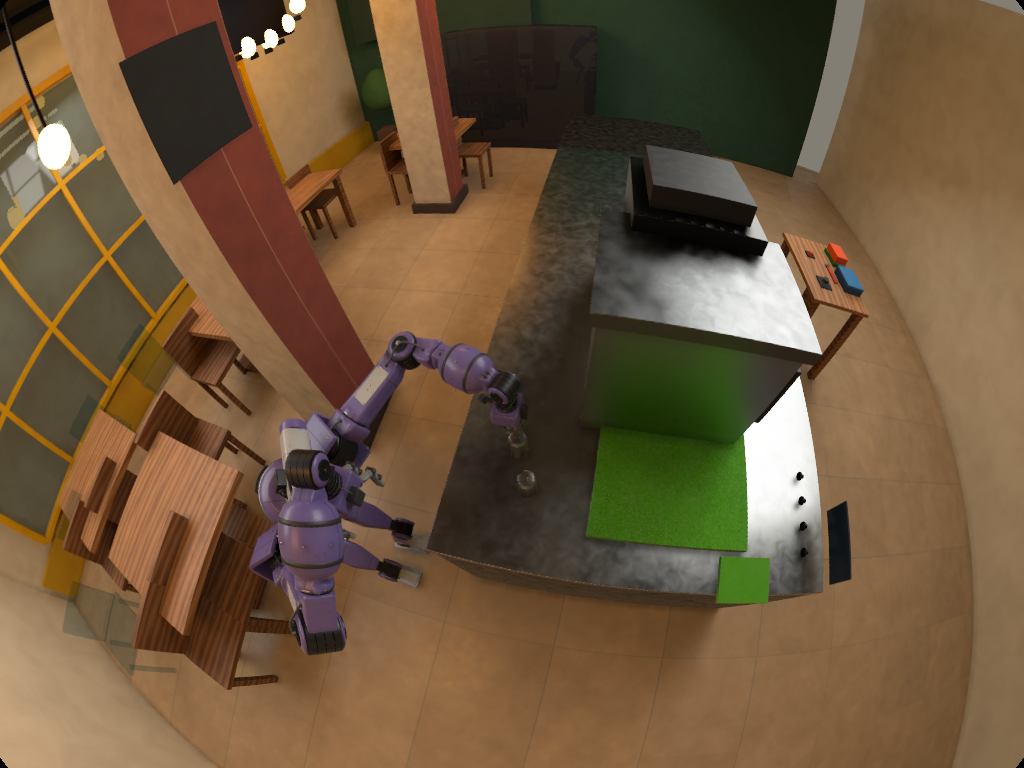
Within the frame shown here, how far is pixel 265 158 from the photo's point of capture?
1.139 meters

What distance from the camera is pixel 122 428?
1.710m

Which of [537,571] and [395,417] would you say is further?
[395,417]

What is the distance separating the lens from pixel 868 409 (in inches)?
87.52

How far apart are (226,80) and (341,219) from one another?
368.0 cm

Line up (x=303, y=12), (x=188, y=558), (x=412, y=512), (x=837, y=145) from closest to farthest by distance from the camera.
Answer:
(x=188, y=558) → (x=412, y=512) → (x=303, y=12) → (x=837, y=145)

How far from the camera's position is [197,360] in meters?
2.302

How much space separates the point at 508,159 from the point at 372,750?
20.447ft

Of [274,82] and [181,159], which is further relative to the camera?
[274,82]

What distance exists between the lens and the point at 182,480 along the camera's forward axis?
1491 millimetres

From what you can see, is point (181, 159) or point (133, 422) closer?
point (181, 159)

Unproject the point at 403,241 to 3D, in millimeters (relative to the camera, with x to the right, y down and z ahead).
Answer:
(-1134, -1489, 3697)

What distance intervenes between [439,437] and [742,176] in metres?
5.613

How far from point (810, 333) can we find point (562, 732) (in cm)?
208.8

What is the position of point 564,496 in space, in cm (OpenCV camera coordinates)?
(17.5, 37.5, 123.0)

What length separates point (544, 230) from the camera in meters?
2.074

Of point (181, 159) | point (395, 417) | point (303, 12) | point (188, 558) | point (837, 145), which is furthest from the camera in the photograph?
point (837, 145)

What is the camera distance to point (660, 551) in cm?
109.3

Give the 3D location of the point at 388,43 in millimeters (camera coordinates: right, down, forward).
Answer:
(-1119, -3084, 2357)

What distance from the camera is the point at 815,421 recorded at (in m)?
2.235

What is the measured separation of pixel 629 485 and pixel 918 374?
13.134ft

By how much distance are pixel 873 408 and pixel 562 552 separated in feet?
10.303

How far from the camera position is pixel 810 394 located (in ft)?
7.758
